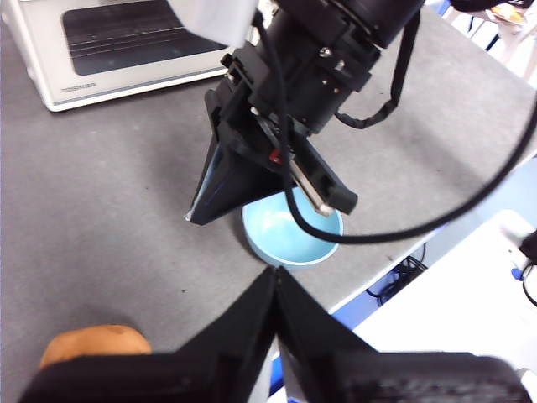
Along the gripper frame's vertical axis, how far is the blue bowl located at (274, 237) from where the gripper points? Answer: 14.2 cm down
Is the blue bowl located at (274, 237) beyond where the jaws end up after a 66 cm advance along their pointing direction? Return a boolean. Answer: False
